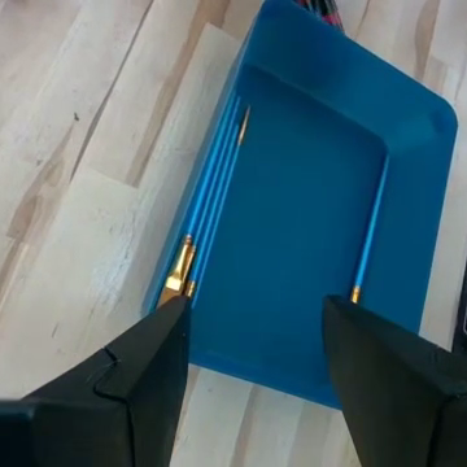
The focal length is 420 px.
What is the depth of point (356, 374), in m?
0.09
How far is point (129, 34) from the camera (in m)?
0.32
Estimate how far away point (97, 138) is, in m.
0.30
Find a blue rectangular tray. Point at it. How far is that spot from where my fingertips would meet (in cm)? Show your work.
Where the fingertips would meet: at (260, 311), depth ≈ 11.0 cm
Blue rectangular tray: at (343, 114), depth ≈ 37.7 cm
Forward = object depth - fingertip depth = 37.7 - 11.0 = 26.7 cm
Right of the fingertips ≈ 9.9 cm
Down from the fingertips ≈ -13.0 cm
Total distance = sqrt(forward^2 + right^2 + down^2) = sqrt(26.7^2 + 9.9^2 + (-13.0)^2) = 31.3 cm
